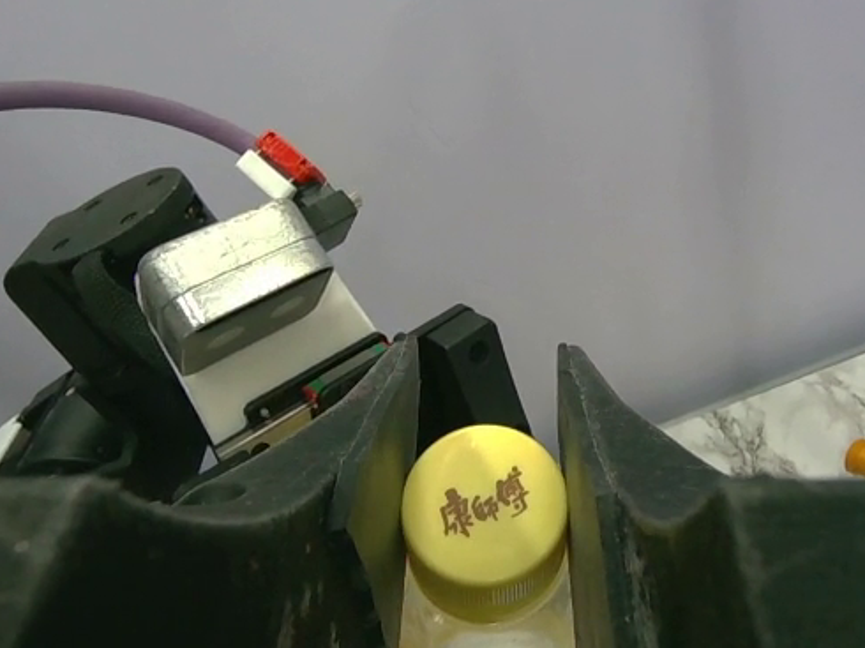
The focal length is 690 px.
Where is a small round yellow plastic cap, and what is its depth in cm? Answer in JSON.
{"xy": [484, 514], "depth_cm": 11.0}
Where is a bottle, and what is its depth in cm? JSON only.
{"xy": [488, 597], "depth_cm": 10.6}
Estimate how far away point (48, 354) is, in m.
0.584
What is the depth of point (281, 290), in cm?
17.5
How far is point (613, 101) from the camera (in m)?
0.603
